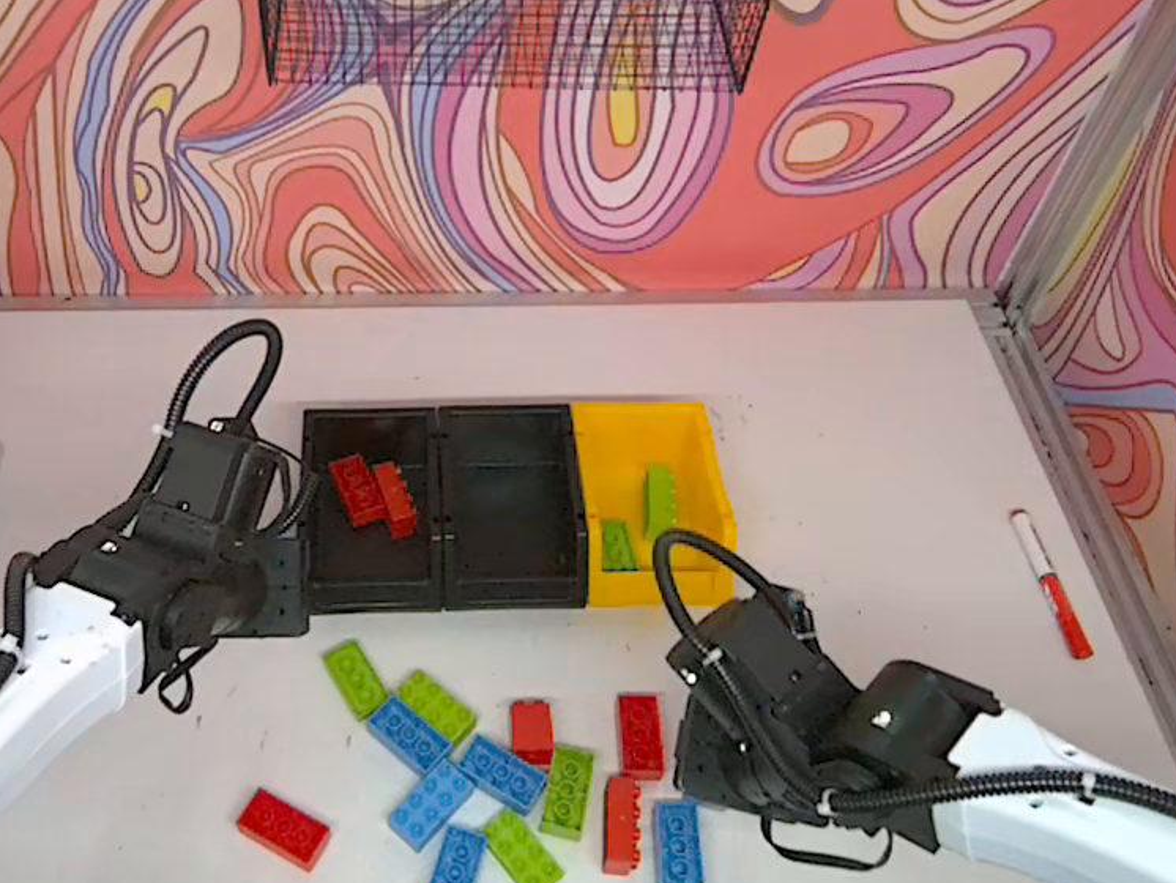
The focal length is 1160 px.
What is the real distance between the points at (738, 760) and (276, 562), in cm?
32.0
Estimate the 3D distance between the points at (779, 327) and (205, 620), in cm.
82.3
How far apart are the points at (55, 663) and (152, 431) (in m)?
0.174
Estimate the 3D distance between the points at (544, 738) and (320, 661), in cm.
19.7
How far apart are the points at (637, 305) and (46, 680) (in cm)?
88.7
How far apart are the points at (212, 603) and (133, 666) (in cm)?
7.1
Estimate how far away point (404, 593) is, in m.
0.968
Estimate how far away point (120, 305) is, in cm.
128.6
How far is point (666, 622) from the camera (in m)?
0.651
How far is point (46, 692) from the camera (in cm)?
52.1
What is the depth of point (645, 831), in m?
0.875
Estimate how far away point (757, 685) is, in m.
0.632
